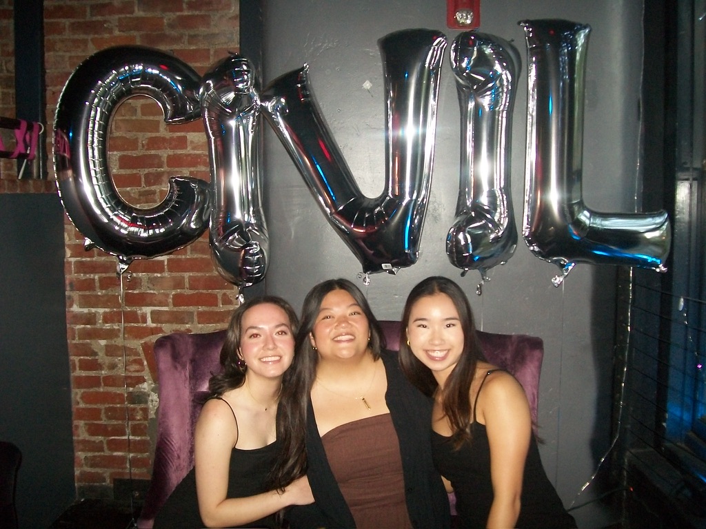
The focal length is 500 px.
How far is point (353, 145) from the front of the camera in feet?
7.30

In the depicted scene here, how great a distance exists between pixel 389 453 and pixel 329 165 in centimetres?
100

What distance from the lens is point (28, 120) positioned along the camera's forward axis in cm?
226

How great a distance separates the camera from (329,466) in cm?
161

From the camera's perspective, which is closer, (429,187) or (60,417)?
(429,187)

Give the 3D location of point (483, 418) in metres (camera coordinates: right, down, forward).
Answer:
(0.40, 0.47, 1.55)

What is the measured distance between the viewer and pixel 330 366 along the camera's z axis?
1722mm

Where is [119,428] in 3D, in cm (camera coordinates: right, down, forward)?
(-114, 80, 246)

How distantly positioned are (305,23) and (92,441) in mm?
2205

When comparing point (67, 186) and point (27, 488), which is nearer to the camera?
point (67, 186)

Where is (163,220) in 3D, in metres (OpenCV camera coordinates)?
(-0.67, -0.16, 1.78)

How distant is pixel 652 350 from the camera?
2057 millimetres

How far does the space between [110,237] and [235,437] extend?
2.69 ft

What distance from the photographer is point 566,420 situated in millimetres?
2291

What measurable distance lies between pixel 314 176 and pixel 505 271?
0.99 metres

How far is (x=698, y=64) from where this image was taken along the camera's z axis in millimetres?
1803

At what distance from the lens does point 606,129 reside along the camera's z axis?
2.16 m

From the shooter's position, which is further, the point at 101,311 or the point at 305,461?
the point at 101,311

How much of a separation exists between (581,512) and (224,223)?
6.66 feet

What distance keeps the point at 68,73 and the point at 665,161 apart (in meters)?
2.56

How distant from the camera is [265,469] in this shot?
165cm
